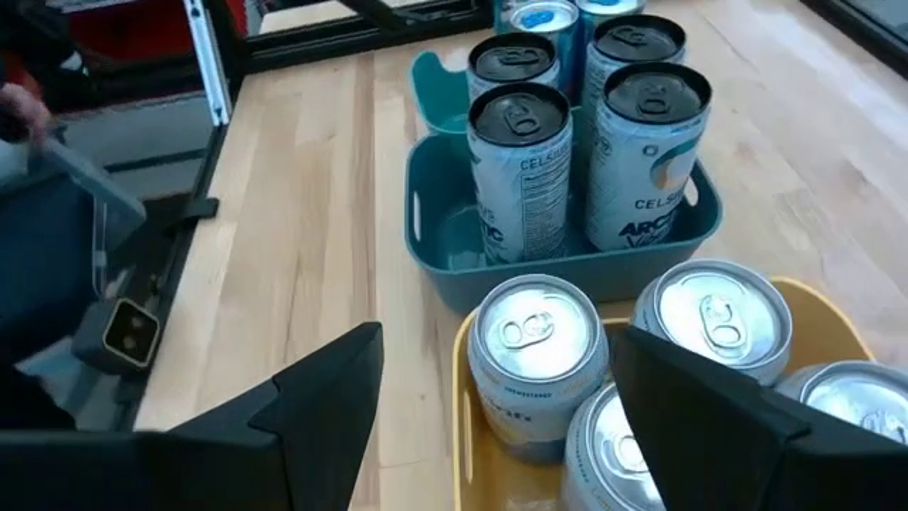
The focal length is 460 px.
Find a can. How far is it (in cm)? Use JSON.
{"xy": [654, 104], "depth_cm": 23.4}
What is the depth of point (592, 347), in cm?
19.7
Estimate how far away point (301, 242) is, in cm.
42.9
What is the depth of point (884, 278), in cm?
32.9
